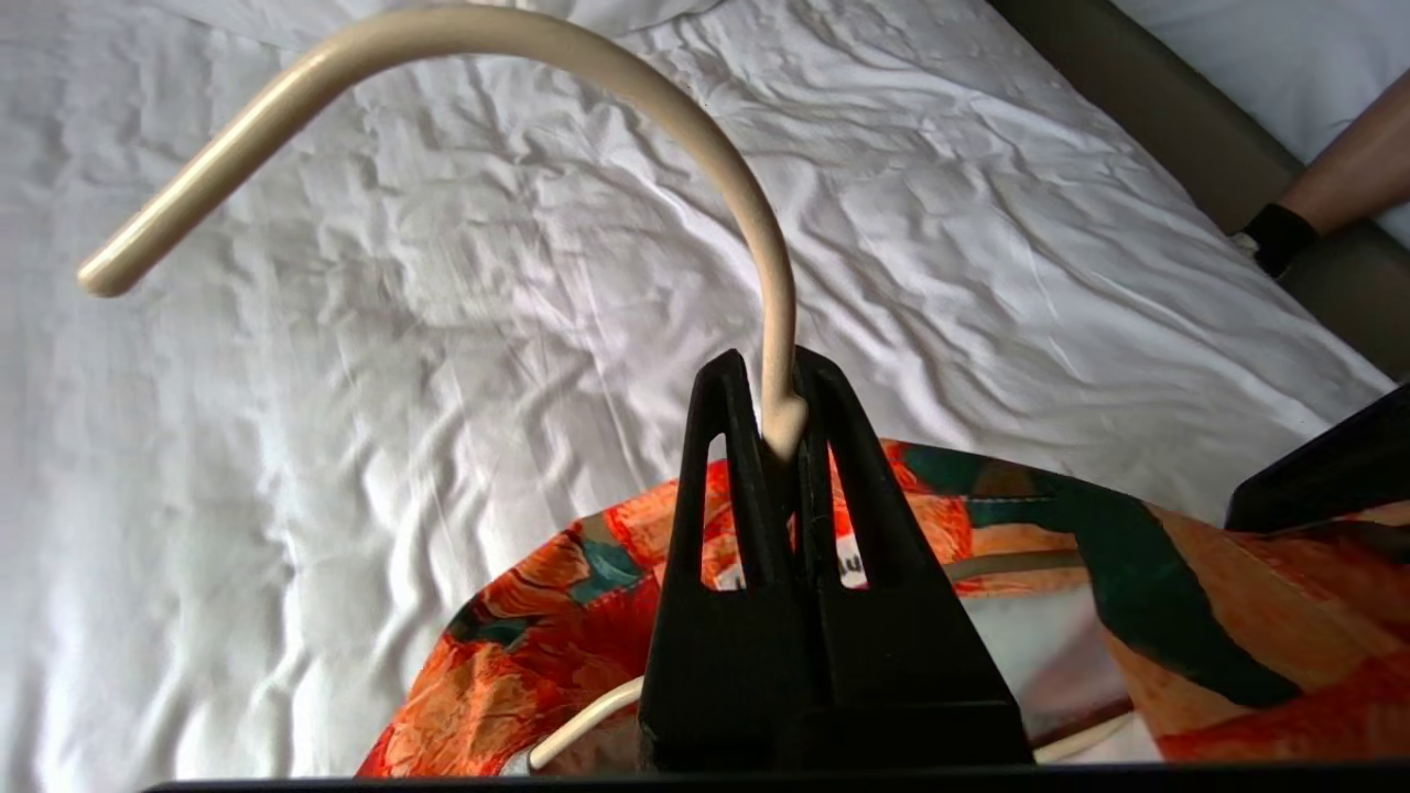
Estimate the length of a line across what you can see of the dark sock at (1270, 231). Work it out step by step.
Actual span: about 7.8 cm
Endpoints: (1255, 216), (1296, 258)
Apparent span = sqrt((1296 - 1255)^2 + (258 - 216)^2) = 59 px
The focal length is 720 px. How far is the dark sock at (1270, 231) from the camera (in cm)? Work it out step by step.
Depth = focal length * actual span / apparent span = 720 * 7.8 / 59 = 95.2 cm
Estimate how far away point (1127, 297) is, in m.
0.583
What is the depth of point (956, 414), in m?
0.524
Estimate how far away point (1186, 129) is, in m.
1.267
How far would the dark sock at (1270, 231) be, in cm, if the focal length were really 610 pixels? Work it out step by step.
Depth = focal length * actual span / apparent span = 610 * 7.8 / 59 = 80.6 cm
